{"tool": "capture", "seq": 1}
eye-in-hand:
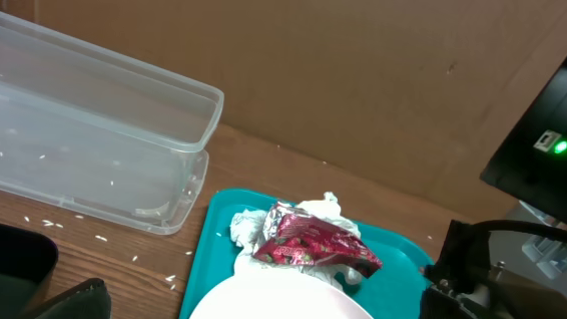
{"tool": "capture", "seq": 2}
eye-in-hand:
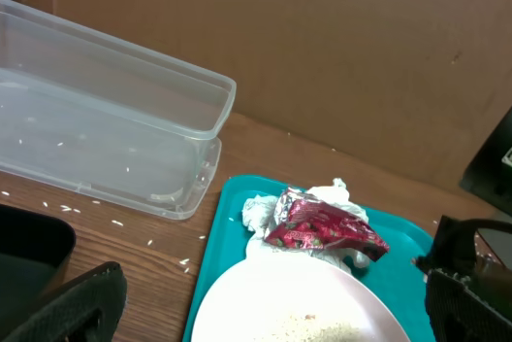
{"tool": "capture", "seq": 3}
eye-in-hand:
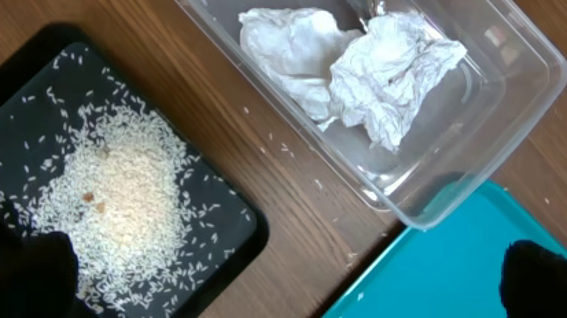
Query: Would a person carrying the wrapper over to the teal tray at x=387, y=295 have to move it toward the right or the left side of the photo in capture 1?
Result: right
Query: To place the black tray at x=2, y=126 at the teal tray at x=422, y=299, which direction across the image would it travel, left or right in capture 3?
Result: right
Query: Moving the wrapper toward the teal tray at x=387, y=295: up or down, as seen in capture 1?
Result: down
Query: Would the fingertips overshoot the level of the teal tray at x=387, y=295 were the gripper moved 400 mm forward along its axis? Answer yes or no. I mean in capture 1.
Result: yes
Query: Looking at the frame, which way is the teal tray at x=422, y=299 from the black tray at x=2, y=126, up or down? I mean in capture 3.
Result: down
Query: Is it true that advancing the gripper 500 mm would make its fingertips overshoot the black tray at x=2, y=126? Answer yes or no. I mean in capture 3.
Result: yes
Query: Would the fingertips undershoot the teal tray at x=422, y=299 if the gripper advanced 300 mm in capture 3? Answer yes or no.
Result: no
